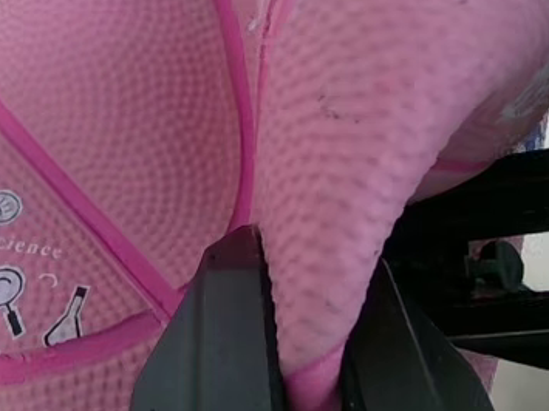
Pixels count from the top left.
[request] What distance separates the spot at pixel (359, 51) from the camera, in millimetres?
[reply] Close to 65 millimetres.
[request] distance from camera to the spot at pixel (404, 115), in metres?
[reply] That's 0.063 metres.
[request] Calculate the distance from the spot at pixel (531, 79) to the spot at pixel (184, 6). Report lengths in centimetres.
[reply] Straight line: 6.4 centimetres.
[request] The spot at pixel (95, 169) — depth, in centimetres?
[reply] Estimated at 11.4 centimetres.
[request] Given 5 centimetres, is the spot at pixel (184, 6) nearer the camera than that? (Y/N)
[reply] N.
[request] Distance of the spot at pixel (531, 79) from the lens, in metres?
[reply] Somewhere near 0.082 metres.
